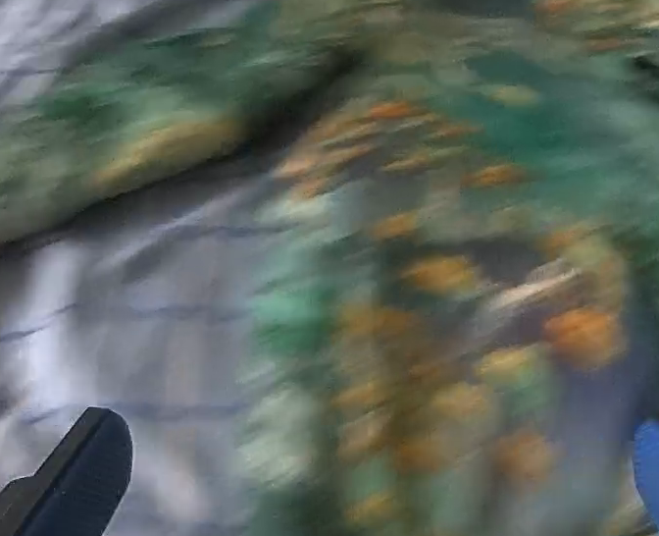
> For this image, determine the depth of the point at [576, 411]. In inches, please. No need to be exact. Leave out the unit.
8
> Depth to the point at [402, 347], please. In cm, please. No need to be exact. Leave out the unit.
23
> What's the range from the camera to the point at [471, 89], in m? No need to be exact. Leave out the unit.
0.35
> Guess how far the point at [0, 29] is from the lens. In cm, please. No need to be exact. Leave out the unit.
59
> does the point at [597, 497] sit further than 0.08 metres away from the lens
yes
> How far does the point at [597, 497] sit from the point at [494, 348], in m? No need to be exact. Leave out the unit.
0.07
